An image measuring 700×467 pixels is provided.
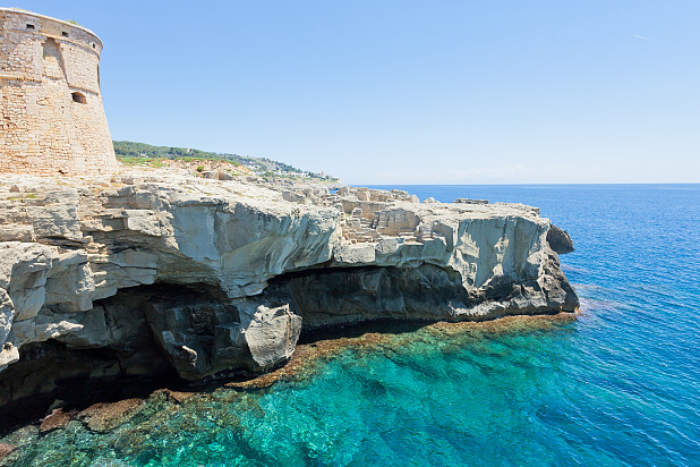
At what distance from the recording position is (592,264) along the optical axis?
40.0 m

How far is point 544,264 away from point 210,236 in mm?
23040

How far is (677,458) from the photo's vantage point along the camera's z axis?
14181mm

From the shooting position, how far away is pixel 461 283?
2367cm

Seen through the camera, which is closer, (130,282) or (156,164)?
(130,282)

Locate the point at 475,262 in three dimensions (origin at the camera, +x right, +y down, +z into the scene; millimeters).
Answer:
(7548, 1801, 24041)

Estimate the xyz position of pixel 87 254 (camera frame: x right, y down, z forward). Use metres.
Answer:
(-9.25, 0.75, 12.66)

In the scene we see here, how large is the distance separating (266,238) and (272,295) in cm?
405

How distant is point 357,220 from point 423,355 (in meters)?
7.85

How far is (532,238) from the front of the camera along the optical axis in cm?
2508

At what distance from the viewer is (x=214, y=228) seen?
14388mm

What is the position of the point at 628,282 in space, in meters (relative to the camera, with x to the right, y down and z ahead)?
(22.93, 4.15, 33.76)

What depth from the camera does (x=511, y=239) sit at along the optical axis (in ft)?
81.3

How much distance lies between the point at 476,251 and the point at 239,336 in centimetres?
1482

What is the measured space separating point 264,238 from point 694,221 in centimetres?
9043

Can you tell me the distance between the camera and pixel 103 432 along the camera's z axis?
501 inches

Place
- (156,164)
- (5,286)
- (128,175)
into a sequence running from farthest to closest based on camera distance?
1. (156,164)
2. (128,175)
3. (5,286)

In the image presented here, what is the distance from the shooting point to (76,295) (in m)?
12.5

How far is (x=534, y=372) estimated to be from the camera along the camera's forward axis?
19181 millimetres

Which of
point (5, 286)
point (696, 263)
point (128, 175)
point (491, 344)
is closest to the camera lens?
point (5, 286)

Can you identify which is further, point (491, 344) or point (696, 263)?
point (696, 263)

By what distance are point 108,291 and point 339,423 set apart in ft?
33.5

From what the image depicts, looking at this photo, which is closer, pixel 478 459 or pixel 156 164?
pixel 478 459
